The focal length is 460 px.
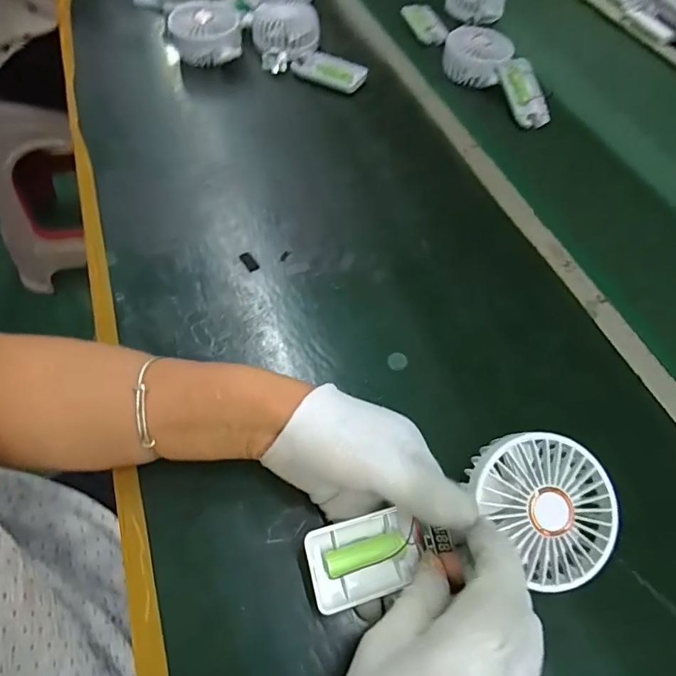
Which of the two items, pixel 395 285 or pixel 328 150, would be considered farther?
pixel 328 150

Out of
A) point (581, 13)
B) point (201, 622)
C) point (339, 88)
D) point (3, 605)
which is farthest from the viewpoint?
point (581, 13)

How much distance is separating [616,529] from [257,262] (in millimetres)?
341

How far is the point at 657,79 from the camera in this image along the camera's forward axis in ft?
2.33

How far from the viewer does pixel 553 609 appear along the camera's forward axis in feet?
0.97

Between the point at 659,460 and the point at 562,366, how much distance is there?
0.309 feet

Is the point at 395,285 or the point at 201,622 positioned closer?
the point at 201,622

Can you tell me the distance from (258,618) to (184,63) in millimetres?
628

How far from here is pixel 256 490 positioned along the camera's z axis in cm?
31.9

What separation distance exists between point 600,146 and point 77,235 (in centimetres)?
113.7

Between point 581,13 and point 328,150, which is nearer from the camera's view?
point 328,150

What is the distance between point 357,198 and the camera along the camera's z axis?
1.563ft

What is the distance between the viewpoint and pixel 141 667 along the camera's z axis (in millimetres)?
277

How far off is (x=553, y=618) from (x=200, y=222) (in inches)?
16.88

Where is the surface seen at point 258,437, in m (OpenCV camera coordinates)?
(-0.048, 0.061, 0.282)

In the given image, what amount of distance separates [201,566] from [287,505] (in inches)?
2.54

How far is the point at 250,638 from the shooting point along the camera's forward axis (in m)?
0.28

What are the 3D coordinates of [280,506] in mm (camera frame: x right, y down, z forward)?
(-40, 115, 316)

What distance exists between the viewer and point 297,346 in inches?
15.18

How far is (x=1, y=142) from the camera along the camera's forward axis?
92.4cm

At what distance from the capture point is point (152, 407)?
29.0 cm

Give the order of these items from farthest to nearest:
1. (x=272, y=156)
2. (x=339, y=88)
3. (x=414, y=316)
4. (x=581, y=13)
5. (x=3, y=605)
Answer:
(x=581, y=13) > (x=339, y=88) > (x=272, y=156) > (x=414, y=316) > (x=3, y=605)

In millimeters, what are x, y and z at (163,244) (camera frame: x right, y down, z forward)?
(-166, -89, 440)
